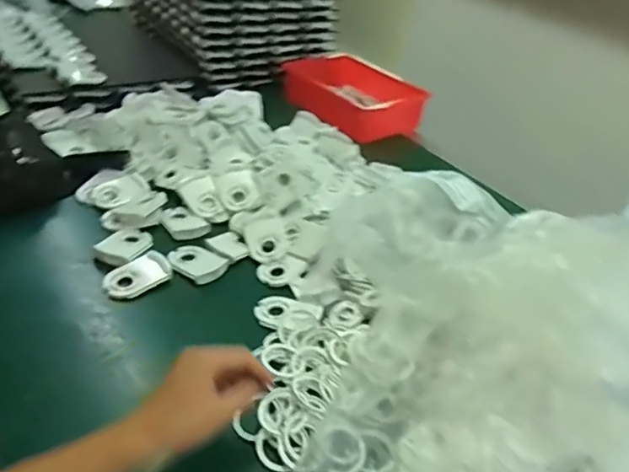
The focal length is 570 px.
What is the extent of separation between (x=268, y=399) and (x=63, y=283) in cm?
32.3

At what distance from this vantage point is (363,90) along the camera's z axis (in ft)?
4.78

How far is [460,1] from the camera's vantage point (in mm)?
1825

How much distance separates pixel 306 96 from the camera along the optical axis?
148.6 cm

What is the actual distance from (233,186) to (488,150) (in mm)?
1502

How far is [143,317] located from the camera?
28.11 inches

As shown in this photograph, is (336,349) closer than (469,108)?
Yes

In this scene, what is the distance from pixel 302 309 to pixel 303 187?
0.841ft

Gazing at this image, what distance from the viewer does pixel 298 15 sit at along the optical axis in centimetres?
140.2

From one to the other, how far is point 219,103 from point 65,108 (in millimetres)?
312

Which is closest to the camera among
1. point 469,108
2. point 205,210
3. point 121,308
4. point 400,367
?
point 400,367

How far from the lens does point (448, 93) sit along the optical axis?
2052 millimetres

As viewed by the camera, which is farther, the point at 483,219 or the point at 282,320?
the point at 483,219

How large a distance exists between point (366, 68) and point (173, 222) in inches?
32.61

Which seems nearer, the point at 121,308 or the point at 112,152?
the point at 121,308

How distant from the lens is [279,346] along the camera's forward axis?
67.1 cm

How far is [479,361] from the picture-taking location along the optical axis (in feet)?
1.84

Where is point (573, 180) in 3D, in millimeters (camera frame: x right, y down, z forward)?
(946, -201, 2064)

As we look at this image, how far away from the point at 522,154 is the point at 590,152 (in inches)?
8.95

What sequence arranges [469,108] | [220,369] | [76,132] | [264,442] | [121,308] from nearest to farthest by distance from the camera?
[220,369], [264,442], [121,308], [76,132], [469,108]

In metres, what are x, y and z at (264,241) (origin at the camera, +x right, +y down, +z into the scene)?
(-0.074, 0.008, 0.836)

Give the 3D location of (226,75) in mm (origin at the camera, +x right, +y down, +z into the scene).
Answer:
(-214, -389, 1371)

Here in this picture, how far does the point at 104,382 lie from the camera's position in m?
0.64
